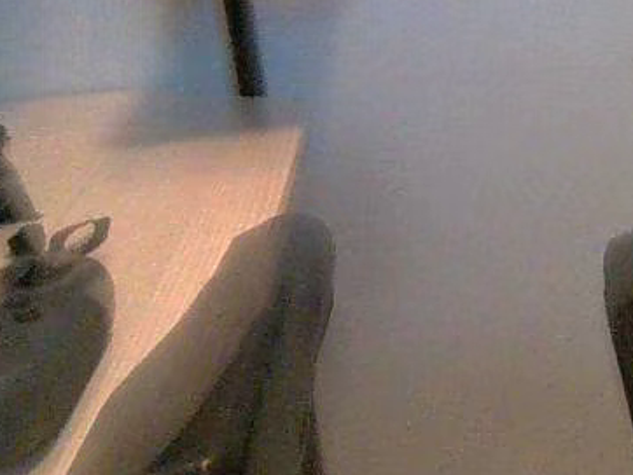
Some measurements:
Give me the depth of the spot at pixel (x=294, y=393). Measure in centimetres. About 7.3 centimetres
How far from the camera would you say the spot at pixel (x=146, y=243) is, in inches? About 16.3 inches
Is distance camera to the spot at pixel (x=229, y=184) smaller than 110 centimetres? Yes
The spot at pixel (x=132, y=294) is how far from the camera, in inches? About 14.7 inches
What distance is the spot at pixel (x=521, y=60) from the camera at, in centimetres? About 58.9 centimetres
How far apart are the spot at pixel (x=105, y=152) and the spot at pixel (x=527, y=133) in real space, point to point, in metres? About 0.354 metres
